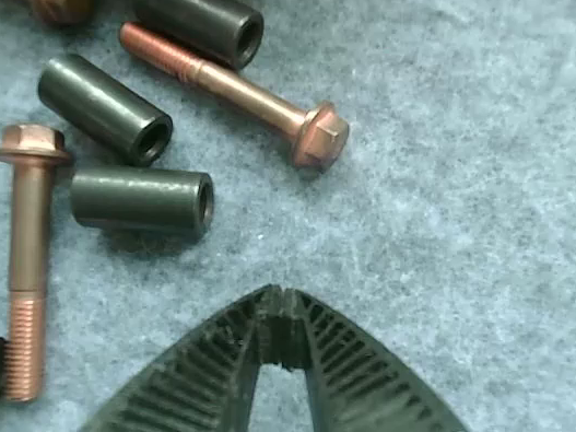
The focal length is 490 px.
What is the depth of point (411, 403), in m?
0.087
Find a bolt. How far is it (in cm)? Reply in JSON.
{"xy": [33, 147], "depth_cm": 13.4}
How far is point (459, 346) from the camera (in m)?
0.134
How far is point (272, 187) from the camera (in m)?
0.143
